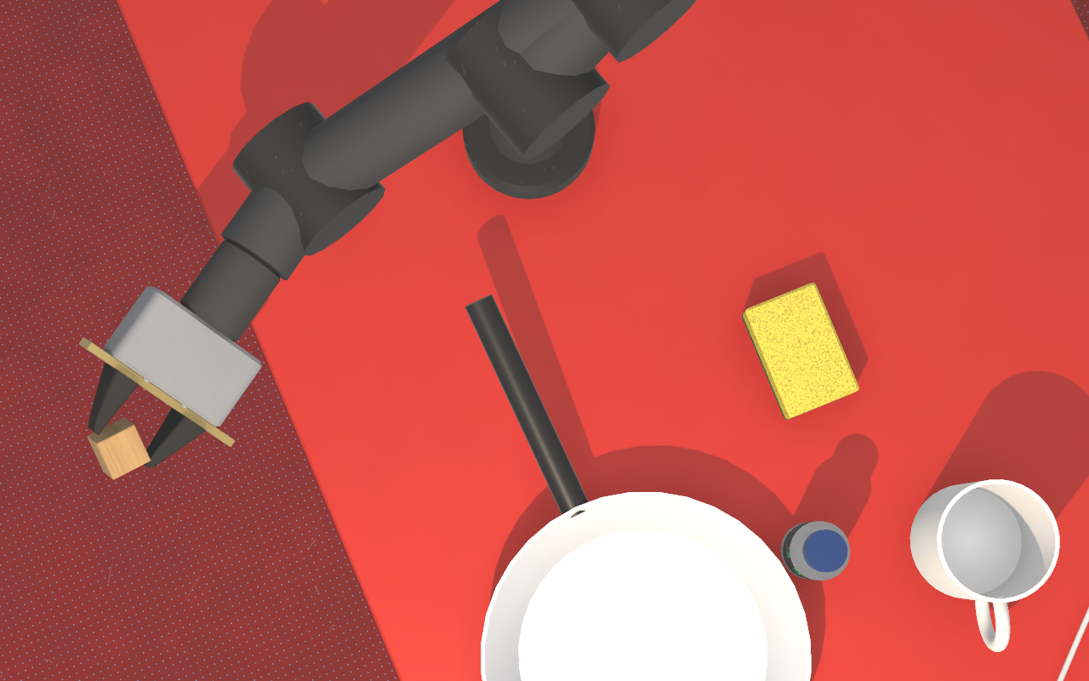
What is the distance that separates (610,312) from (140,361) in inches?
13.96

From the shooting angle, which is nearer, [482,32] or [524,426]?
[482,32]

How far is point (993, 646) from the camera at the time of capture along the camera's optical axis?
4.479ft

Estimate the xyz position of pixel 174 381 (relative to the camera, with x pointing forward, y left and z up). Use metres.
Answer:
(1.354, 0.262, -0.029)

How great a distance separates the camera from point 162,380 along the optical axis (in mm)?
1349

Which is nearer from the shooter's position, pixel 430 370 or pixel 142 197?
pixel 430 370

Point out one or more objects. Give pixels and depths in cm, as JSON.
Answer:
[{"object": "sponge", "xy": [800, 351], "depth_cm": 142.1}, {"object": "block", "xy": [119, 448], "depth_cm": 134.6}]

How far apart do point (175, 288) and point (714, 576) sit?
92.7 centimetres

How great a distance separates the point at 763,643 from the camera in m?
1.424

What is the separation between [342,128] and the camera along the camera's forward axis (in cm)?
133.5

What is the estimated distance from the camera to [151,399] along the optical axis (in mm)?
2130

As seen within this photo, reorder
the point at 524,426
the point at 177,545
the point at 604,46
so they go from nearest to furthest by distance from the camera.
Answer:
1. the point at 604,46
2. the point at 524,426
3. the point at 177,545

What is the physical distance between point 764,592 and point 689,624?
61mm

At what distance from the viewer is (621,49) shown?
1.202 metres

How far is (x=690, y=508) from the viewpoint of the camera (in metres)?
1.401

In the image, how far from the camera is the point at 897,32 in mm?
1479

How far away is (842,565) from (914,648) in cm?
11.2

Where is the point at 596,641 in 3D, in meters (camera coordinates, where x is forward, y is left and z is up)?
(1.424, -0.039, -0.224)
